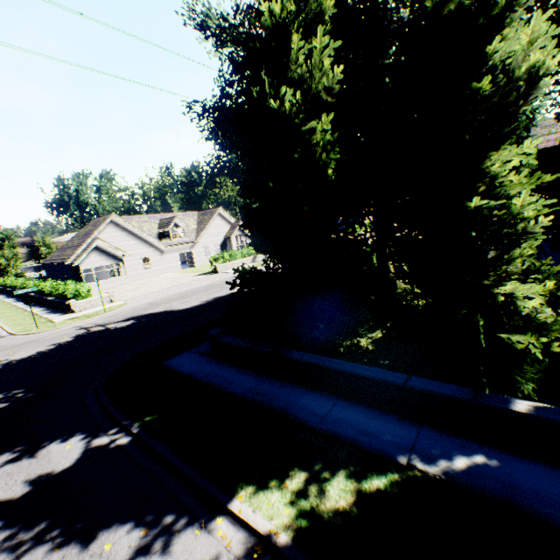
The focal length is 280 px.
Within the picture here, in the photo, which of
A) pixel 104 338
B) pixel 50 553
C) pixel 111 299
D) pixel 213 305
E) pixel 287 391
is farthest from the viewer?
pixel 111 299

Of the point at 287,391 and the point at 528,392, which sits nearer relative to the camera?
the point at 528,392

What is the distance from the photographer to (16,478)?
5738 mm

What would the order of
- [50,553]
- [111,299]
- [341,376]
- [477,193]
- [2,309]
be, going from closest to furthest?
[50,553]
[477,193]
[341,376]
[111,299]
[2,309]

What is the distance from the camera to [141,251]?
33281 millimetres

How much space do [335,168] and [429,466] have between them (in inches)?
267

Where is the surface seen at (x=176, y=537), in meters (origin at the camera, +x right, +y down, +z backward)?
(-1.55, 3.84, -4.18)

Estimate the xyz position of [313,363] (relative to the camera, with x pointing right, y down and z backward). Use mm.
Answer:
(861, 2135, -7152)

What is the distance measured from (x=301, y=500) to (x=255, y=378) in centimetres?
387

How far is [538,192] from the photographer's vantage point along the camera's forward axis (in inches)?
300

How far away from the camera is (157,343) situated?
1180cm

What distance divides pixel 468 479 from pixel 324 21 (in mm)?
10085

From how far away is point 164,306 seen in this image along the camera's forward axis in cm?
1838

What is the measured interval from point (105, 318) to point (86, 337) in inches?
133

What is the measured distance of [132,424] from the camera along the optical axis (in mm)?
6734

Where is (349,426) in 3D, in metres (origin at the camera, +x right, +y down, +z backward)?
(1.42, 3.00, -5.73)

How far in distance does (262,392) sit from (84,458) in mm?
4060

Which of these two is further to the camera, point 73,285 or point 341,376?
point 73,285

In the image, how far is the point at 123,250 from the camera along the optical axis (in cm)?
3011

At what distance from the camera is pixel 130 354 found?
36.8 ft

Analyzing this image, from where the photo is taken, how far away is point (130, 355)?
11.1 metres

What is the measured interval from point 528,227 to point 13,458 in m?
11.5

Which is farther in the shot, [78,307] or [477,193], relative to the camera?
[78,307]
